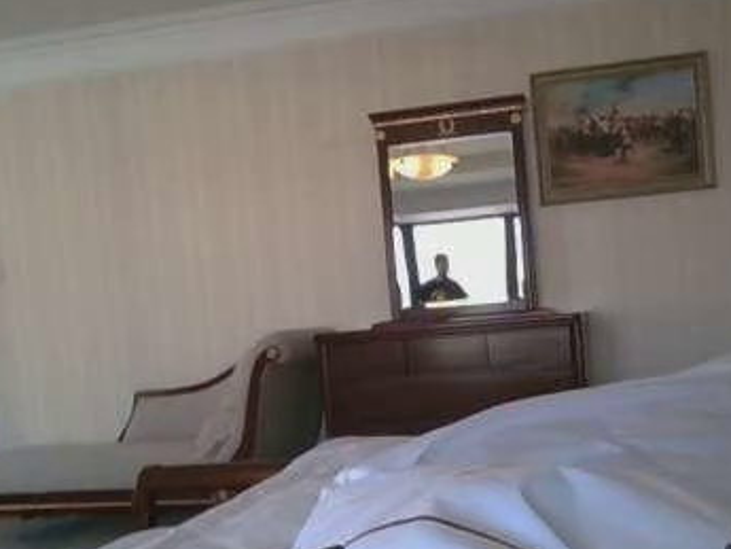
Operator: how far apart the surface at (75, 71) and the surface at (626, 200)
A rough figure will do.
Robot: About 2.8 metres, straight-line.
Operator: how far apart the surface at (90, 251) and the surface at (117, 308)
A rough figure will do.
Robot: About 0.3 metres, straight-line.
Operator: how far apart the surface at (717, 215) and the surface at (47, 433)
A rough figure will do.
Robot: About 3.6 metres, straight-line.
Operator: does the surface at (626, 200) exceed 6 metres in distance from the camera
(yes/no)
Robot: no
Operator: How far is the surface at (47, 433) from where the picture was taken? A rough figure will do.
Robot: Around 4.6 metres.
Operator: So how far away from us is the surface at (90, 251) in this picture? A rough figure will do.
Robot: Roughly 4.6 metres.
Operator: From where this photo was taken, how far away is the surface at (37, 293)? A rough figure will do.
Robot: Depth: 4.7 metres.
